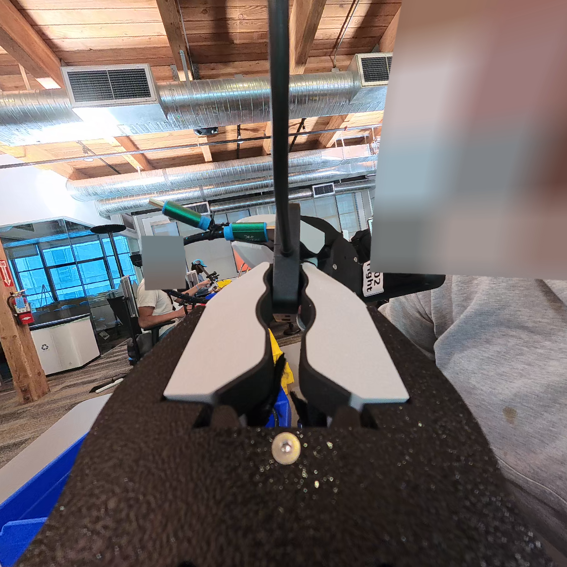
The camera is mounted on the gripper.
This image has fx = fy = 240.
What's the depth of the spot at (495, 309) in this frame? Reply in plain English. Somewhere near 0.25 meters.
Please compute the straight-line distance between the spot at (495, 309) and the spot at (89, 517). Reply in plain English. I get 0.33 meters.
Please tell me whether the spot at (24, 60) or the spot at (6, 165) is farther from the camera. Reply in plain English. My answer is the spot at (6, 165).
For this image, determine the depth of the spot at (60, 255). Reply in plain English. That's 4.95 meters.
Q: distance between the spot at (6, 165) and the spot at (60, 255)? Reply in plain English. The distance is about 2.26 meters.
